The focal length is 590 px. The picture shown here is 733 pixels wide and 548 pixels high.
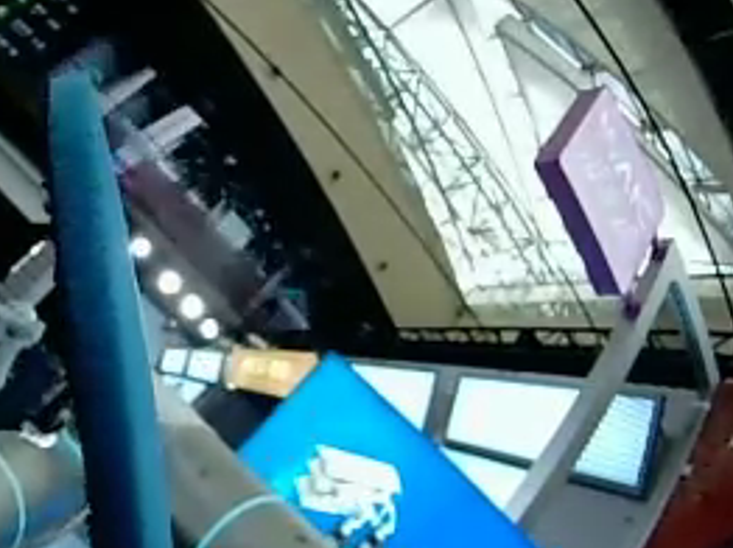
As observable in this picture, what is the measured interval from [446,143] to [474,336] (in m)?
1.945

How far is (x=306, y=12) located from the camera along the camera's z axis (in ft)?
17.383

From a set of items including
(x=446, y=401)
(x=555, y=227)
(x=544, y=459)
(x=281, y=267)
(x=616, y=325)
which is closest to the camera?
(x=544, y=459)

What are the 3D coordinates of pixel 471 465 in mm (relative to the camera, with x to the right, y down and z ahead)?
(677, 1104, 3432)

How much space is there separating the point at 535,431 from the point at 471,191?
2746 mm

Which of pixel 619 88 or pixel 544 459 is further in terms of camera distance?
pixel 619 88

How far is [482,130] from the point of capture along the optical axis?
205.82 inches

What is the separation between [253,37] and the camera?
5.209 metres

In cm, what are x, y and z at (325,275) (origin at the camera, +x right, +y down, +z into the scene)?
(-46.2, 1.9, 678.8)

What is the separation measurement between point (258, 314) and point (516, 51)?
388.5cm

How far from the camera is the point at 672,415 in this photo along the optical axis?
279.2 cm

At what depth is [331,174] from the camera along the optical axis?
231.69 inches

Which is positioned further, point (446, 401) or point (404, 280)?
point (404, 280)

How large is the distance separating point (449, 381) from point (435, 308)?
2.334 meters

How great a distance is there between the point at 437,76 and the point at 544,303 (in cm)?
215.4

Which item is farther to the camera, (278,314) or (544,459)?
(278,314)

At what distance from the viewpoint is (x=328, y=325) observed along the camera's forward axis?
6.799 m

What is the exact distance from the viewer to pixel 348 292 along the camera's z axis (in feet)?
22.642

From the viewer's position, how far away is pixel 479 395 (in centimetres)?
379.7

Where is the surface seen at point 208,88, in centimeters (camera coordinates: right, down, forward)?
(-156.4, -203.9, 602.5)

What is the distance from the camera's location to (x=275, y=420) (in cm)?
154.0

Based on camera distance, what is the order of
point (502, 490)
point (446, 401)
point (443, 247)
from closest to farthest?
point (502, 490), point (446, 401), point (443, 247)

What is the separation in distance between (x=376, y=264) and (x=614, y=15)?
3560 mm
